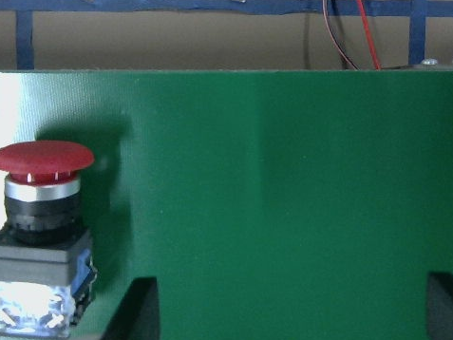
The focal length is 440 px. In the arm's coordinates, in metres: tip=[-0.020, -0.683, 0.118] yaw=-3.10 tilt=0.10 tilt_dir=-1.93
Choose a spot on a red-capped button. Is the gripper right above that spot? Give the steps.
Red-capped button: pixel (40, 161)
Where the gripper would land: (278, 245)
Gap right in the image ≈ -0.096 m
Gap up in the image ≈ 0.044 m
Image right, in the arm's axes = (cos(yaw), sin(yaw)) = (cos(-3.10), sin(-3.10)) = (-0.999, -0.042)
Image up, in the arm's axes = (-sin(yaw), cos(yaw)) = (0.042, -0.999)
Move = gap right × image right + gap up × image up = -0.096 × (-0.999, -0.042) + 0.044 × (0.042, -0.999) = (0.098, -0.040) m
New position = tip + move = (-0.020, -0.683) + (0.098, -0.040) = (0.078, -0.723) m
Length of the move = √(0.098² + (-0.040)²) = 0.106 m
Lined up (within 0.02 m)? 0.106 ≥ 0.02, so no
